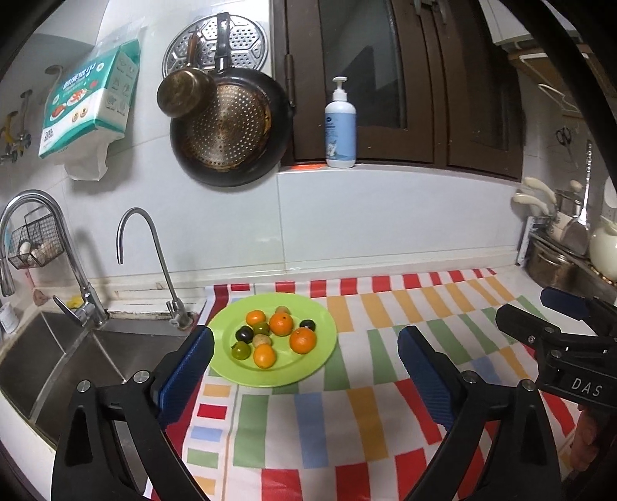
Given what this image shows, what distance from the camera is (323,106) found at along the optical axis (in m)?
0.41

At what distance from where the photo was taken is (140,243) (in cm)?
43.9

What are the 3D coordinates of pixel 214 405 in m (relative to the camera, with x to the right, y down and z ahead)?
(-0.121, 0.190, 0.256)

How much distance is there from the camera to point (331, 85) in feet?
1.30

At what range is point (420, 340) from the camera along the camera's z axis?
92 millimetres

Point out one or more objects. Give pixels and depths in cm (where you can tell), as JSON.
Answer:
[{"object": "lime green plate", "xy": [319, 360], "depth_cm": 30.8}, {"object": "pan", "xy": [230, 129], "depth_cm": 32.4}, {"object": "steel sink", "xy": [49, 354]}, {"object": "pump bottle", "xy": [340, 125], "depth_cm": 37.7}]

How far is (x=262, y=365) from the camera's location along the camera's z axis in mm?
301

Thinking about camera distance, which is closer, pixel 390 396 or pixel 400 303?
pixel 390 396

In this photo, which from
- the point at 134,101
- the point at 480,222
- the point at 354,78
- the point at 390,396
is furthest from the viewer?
the point at 480,222

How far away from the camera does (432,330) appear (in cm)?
36.1

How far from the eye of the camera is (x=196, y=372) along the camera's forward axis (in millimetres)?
85

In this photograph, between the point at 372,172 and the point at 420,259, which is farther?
the point at 420,259

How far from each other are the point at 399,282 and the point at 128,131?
0.67 m

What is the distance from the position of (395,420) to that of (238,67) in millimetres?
592

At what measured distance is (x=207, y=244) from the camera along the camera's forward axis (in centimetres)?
45.6

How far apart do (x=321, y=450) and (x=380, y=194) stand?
0.44 metres

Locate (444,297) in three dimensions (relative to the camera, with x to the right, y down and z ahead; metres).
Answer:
(0.293, 0.075, 0.439)

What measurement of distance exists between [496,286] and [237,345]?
0.59 m
